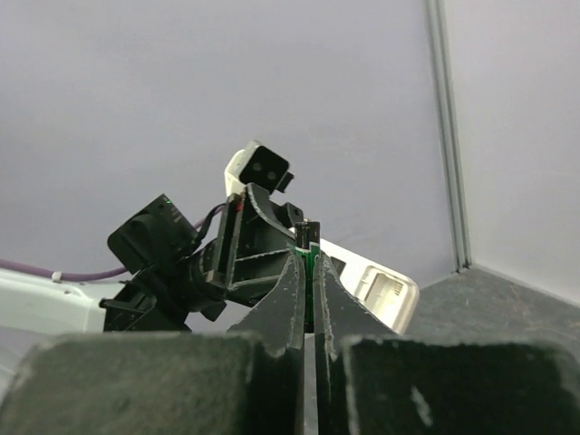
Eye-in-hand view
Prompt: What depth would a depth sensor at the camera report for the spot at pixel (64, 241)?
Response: 69.0 cm.

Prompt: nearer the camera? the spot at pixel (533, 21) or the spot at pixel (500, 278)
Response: The spot at pixel (533, 21).

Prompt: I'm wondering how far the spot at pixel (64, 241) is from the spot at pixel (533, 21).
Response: 87.8 cm.

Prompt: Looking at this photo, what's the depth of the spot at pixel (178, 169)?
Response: 72.4 cm.

